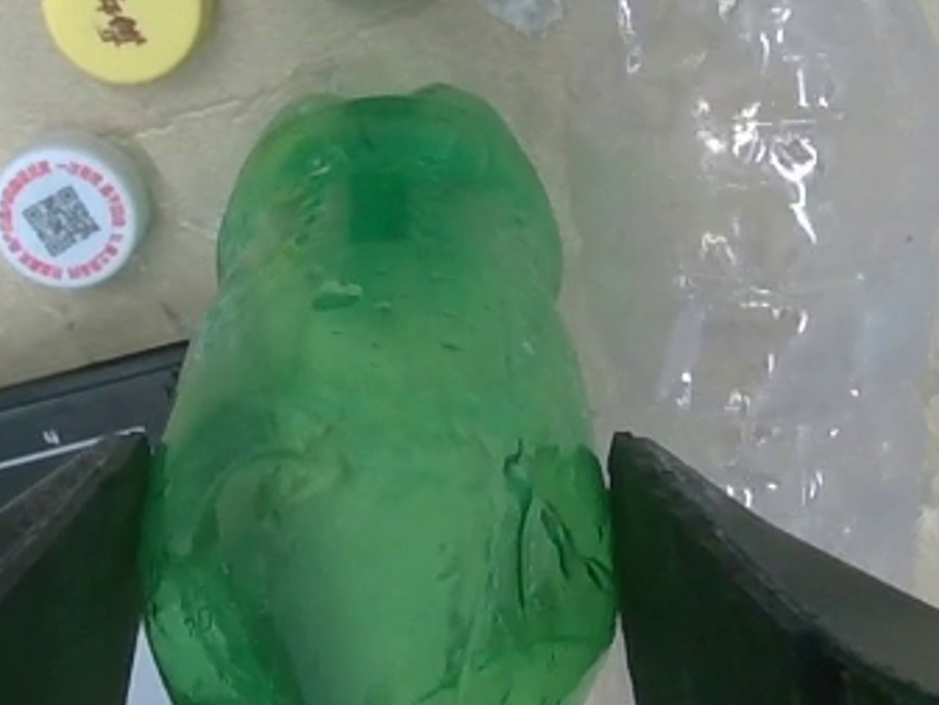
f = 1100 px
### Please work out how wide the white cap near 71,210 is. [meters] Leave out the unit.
0.030

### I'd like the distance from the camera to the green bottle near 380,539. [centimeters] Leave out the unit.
10.8

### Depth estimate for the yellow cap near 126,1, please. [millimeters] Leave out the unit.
197

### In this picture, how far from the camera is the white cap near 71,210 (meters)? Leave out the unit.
0.212

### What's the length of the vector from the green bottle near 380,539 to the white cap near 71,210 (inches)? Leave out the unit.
5.0

